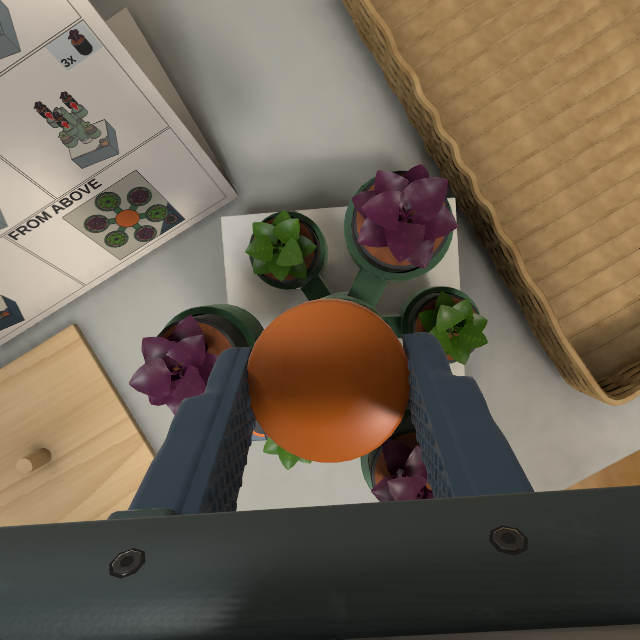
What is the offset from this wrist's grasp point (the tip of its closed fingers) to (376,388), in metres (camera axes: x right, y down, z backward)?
(0.013, 0.004, 0.021)

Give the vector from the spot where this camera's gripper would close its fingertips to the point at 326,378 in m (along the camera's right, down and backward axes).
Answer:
(-0.001, 0.001, 0.020)

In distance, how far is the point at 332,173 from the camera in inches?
17.68

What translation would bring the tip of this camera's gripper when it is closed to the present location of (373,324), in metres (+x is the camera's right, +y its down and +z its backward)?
(0.012, -0.014, 0.019)

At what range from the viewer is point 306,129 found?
448mm

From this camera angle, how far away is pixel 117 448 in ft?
1.539

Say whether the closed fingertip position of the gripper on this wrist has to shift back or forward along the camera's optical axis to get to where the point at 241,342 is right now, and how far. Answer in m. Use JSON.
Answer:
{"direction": "forward", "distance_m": 0.059}

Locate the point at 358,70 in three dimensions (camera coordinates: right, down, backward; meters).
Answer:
(0.033, -0.216, -0.442)

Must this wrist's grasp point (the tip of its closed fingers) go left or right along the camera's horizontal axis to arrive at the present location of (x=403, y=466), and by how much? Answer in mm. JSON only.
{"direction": "right", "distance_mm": 30}

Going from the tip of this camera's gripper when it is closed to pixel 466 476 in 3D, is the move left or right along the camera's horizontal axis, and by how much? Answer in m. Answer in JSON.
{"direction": "right", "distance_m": 0.025}

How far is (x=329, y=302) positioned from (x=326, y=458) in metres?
0.045

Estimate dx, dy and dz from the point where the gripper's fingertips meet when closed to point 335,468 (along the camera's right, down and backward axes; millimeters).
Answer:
(11, 121, -303)

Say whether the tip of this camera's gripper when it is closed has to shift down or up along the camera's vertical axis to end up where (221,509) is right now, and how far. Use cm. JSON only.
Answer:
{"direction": "down", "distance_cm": 2.5}

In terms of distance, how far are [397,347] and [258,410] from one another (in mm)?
44

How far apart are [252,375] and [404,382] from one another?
1.72 inches

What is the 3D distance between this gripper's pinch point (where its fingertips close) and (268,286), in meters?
0.223

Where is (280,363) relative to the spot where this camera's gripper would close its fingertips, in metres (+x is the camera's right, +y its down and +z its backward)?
(-0.014, -0.003, 0.019)

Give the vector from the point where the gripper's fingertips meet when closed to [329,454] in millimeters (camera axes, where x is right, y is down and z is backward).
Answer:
(0, 24, 16)

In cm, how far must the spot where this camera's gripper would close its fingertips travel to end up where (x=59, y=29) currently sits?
26.9

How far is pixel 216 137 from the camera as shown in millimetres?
453
